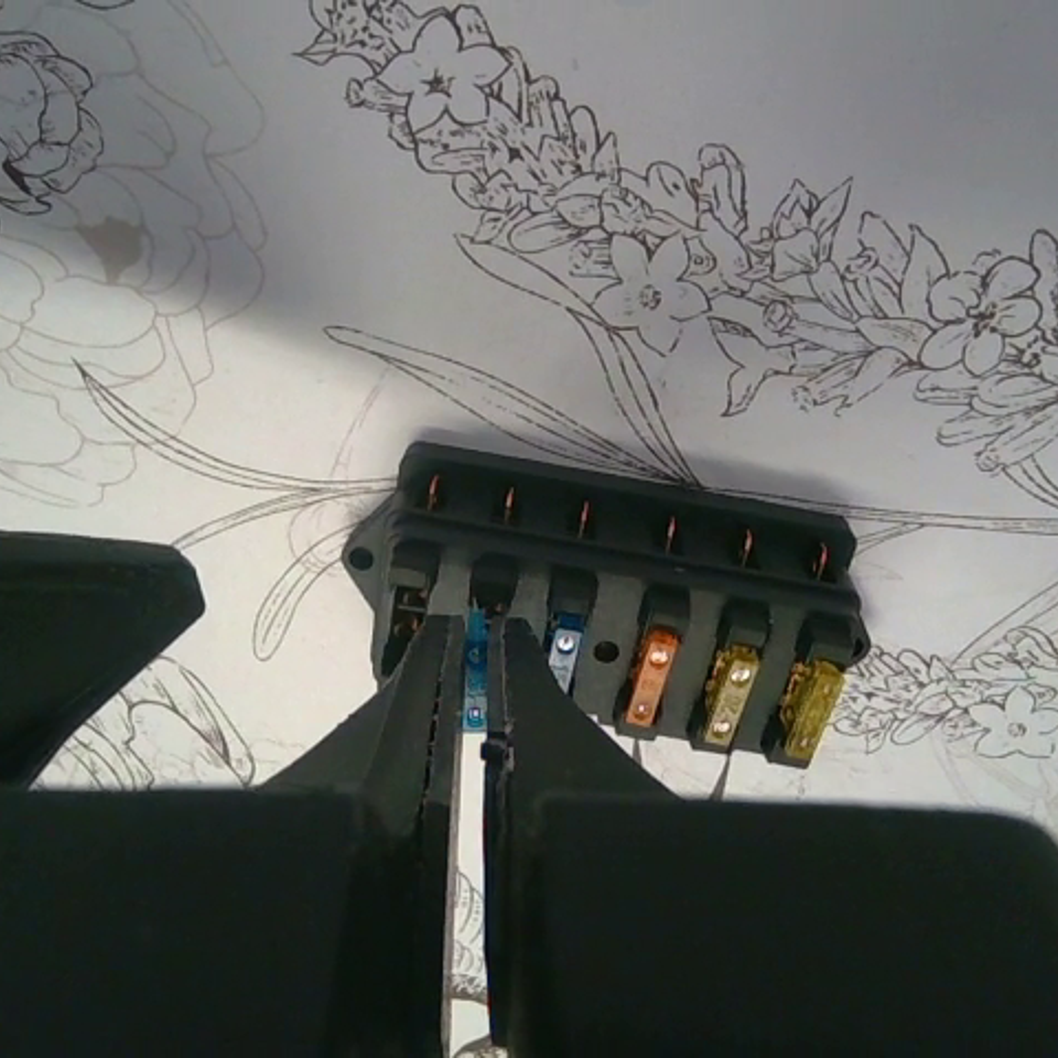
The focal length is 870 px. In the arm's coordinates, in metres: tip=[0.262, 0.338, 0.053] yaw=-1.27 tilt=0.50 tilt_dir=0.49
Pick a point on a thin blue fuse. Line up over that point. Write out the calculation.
Thin blue fuse: at (474, 640)
Where the gripper would land: (465, 594)
Error right in the picture: about 0.006 m
Error up in the picture: about 0.010 m (measured in the arm's xy plane; from this camera angle, the point appears below the landing spot)
Picture right, in the arm's axes = (cos(yaw), sin(yaw)) = (cos(-1.27), sin(-1.27)) = (0.296, -0.955)
Picture up, in the arm's axes = (-sin(yaw), cos(yaw)) = (0.955, 0.296)
Move = error right * picture right + error up * picture up = 0.006 * (0.296, -0.955) + 0.010 * (0.955, 0.296) = (0.011, -0.003) m
New position = tip + move = (0.262, 0.338) + (0.011, -0.003) = (0.273, 0.335) m
Distance to move = sqrt(0.011^2 + (-0.003)^2) = 0.011 m
Lined up to begin with (within 0.02 m)? 0.011 < 0.02, so yes
